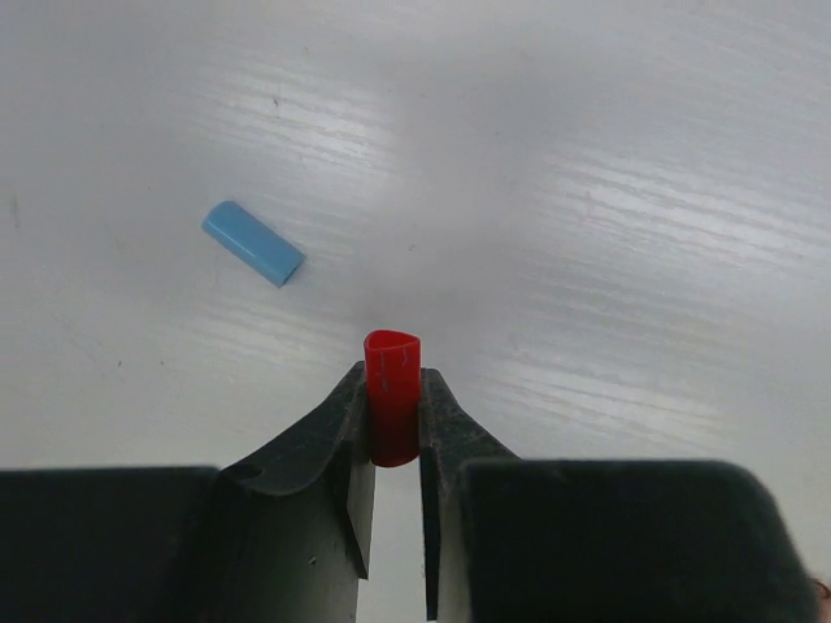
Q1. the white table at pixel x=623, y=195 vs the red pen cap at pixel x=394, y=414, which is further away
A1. the white table

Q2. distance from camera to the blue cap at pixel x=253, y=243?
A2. Somewhere near 16 centimeters.

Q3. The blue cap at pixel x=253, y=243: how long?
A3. 3 centimeters.

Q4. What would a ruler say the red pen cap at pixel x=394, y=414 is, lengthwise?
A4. Roughly 3 centimeters at its longest.

